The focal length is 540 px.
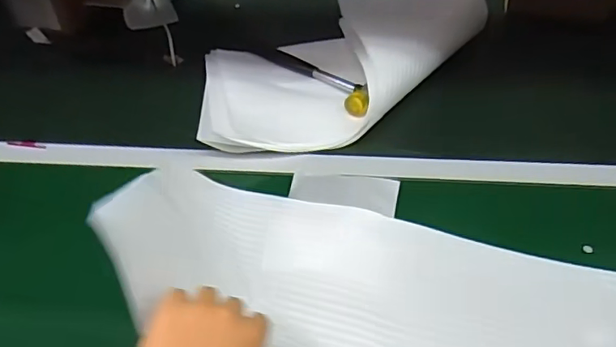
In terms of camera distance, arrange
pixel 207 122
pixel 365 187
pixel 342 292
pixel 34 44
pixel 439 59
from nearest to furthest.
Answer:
pixel 342 292 → pixel 365 187 → pixel 207 122 → pixel 439 59 → pixel 34 44

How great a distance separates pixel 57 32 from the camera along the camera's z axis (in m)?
0.847

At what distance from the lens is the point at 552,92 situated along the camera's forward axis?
854 mm

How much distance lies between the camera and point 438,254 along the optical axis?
50.8 centimetres

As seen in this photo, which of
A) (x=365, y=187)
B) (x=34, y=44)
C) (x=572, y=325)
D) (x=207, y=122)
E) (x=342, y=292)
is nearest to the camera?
(x=572, y=325)

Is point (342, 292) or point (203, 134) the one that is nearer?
point (342, 292)

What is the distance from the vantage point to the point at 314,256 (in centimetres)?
52.2

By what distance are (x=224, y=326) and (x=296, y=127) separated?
0.348m

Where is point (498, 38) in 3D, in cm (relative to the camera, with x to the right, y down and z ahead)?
(31.0, -22.0, 87.7)

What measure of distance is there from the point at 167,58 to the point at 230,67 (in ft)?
0.403

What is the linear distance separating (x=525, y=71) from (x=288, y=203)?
52.4 centimetres

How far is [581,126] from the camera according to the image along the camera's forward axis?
83.4 cm

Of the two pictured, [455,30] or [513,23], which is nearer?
[455,30]

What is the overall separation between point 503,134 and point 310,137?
40.2 cm

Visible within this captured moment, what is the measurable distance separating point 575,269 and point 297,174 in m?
0.291

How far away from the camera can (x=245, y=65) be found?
74.3 cm

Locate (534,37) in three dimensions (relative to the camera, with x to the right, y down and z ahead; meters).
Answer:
(0.360, -0.216, 0.857)

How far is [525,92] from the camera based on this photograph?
34.31 inches

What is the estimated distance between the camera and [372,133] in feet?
2.163

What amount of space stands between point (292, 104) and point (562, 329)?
0.391m

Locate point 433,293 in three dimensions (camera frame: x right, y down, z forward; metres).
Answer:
(0.114, 0.108, 0.495)

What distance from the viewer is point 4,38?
2.729ft

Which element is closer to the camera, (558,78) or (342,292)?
(342,292)
